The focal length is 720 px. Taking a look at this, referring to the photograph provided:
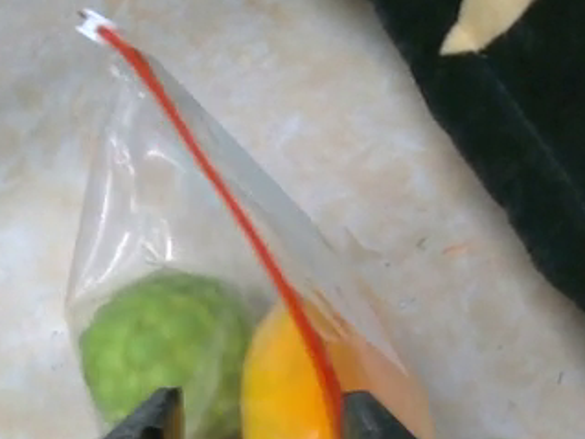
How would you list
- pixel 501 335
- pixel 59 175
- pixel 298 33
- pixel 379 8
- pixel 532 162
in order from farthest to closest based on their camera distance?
1. pixel 298 33
2. pixel 59 175
3. pixel 379 8
4. pixel 501 335
5. pixel 532 162

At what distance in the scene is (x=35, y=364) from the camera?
39.8 cm

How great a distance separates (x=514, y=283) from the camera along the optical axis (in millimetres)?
405

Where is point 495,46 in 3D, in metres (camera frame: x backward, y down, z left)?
(-0.365, -0.084, -0.099)

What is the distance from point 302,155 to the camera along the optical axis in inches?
17.75

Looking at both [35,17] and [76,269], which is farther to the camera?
[35,17]

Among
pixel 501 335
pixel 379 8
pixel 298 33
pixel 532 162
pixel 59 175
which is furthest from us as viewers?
pixel 298 33

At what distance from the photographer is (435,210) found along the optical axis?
428mm

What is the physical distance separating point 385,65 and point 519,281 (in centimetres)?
16.7

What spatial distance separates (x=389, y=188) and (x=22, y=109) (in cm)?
24.4

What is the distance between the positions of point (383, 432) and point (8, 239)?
37.6cm

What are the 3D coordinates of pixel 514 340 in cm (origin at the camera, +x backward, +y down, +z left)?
(-38.9, 6.6, -12.1)

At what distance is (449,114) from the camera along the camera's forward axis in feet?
1.25

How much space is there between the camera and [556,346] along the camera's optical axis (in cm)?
38.6

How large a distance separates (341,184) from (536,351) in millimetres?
148

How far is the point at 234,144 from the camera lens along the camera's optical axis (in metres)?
0.45

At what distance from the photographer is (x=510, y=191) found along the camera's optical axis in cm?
36.0

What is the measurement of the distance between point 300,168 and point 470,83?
0.386 feet

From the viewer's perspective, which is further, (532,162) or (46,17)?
(46,17)

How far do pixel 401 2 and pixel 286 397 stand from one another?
25.1cm

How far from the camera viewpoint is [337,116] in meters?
0.46

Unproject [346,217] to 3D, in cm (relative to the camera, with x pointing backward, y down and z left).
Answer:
(-43.0, 0.0, -3.2)
